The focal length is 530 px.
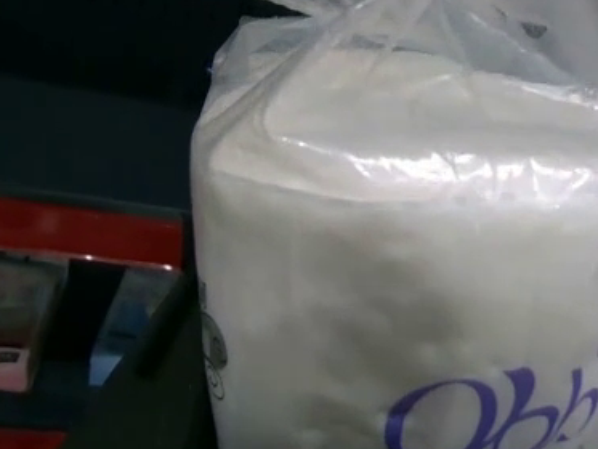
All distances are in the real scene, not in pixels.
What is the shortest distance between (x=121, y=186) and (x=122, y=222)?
0.144 ft

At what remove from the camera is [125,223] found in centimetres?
33.7

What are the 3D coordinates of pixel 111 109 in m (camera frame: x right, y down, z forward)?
(-0.150, -0.092, 0.447)

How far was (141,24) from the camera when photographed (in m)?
0.469

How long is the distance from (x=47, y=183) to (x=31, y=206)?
0.122 ft

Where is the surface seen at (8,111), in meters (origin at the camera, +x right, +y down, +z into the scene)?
(-0.219, -0.085, 0.427)

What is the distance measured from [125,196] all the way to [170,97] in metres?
0.138

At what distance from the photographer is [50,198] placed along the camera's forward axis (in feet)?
1.133

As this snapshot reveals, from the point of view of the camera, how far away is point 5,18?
0.459m

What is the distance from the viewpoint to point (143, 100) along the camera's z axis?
461 millimetres

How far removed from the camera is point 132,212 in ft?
1.118

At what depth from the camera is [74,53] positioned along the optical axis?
1.539 ft

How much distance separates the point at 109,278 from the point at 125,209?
1.547 ft

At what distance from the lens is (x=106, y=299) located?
0.767 meters

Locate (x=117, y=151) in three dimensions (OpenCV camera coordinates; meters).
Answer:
(-0.131, -0.053, 0.404)

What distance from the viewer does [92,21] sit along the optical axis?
18.38 inches

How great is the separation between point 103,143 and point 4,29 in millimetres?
146
